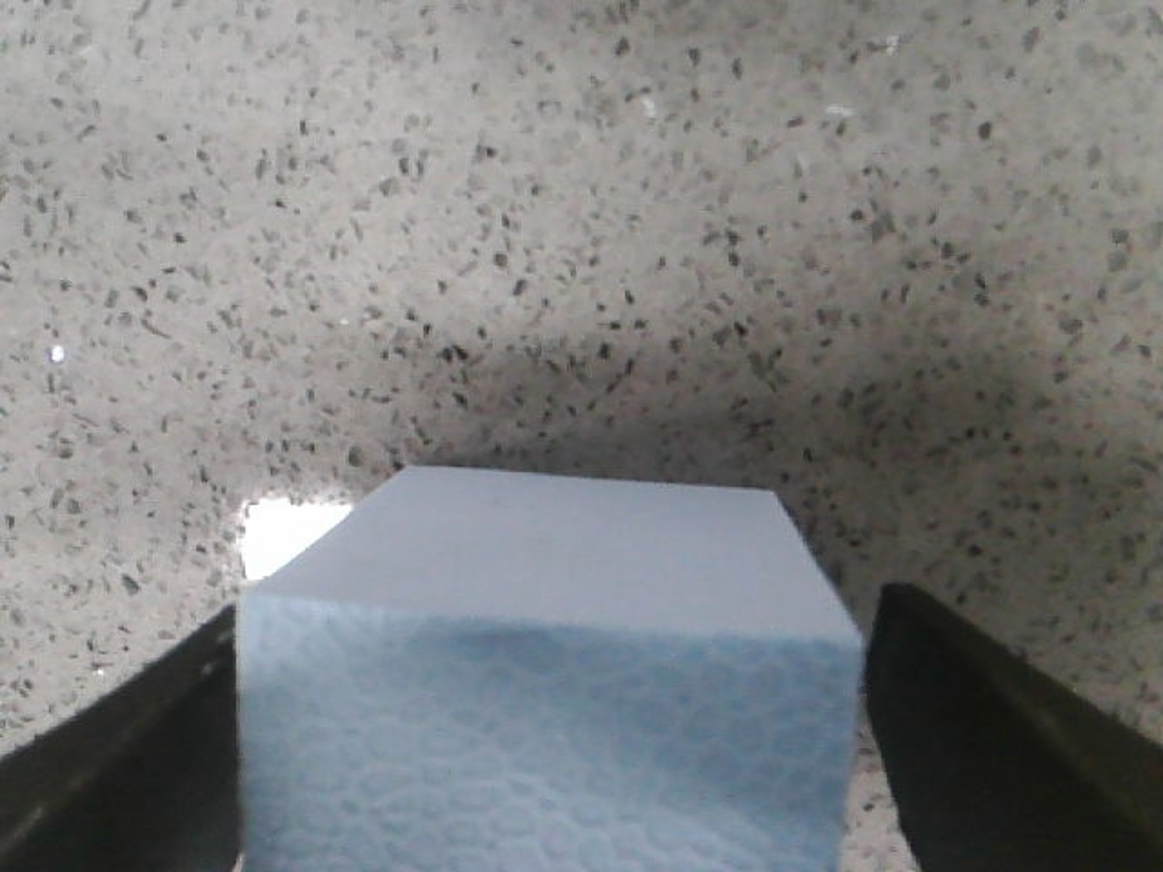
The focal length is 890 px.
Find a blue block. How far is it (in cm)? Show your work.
Location: (515, 673)
Edge pixels: (240, 669), (858, 669)
Apparent size = 858 - 240 = 618 px
True size: about 5.8 cm
Distance from the camera = focal length * true size / apparent size = 890 * 5.8 / 618 = 8.4 cm
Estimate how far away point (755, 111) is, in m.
0.136
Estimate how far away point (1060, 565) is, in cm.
14.1
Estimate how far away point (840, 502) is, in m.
0.142
